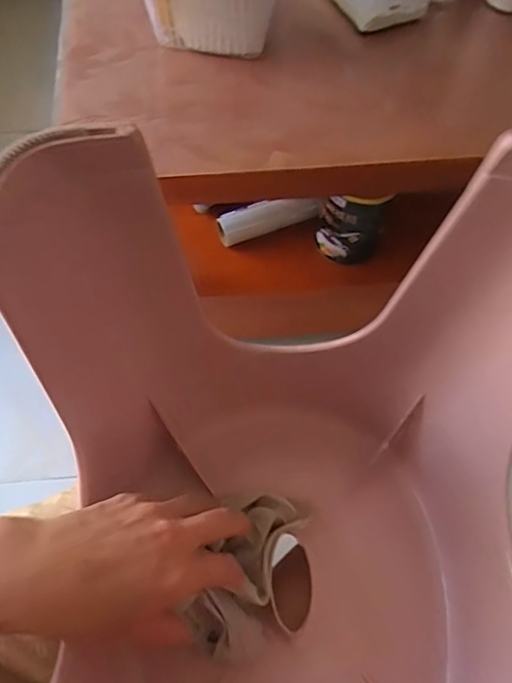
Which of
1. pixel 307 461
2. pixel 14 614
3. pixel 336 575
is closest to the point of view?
pixel 14 614

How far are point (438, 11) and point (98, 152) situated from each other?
0.67 m

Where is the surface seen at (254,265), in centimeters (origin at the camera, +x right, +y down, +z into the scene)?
(-0.2, -11.5, 80.3)

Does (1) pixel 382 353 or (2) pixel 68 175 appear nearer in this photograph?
(2) pixel 68 175

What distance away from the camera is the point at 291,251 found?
2.636ft

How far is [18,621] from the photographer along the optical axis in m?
0.23

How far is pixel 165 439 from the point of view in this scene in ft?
1.32

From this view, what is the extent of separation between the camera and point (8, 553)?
0.785 ft

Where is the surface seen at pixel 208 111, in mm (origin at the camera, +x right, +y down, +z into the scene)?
(-52, -247, 569)

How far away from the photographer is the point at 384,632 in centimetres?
36.9

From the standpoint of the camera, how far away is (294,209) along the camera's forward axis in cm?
80.5

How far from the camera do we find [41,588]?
0.771 ft

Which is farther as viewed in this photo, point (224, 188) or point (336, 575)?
point (224, 188)

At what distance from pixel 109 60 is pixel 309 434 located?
481 millimetres

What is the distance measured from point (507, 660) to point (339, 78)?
612 mm

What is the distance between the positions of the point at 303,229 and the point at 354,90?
8.86 inches

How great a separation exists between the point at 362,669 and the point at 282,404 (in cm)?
20.6

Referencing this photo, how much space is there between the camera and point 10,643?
0.37 m

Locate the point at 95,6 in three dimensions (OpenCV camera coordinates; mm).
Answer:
(-202, -419, 669)

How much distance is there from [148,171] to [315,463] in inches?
11.17

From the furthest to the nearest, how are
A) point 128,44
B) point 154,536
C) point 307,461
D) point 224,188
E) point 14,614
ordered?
1. point 128,44
2. point 224,188
3. point 307,461
4. point 154,536
5. point 14,614

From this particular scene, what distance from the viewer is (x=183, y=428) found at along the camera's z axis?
406 mm

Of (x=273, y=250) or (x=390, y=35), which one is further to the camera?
(x=273, y=250)
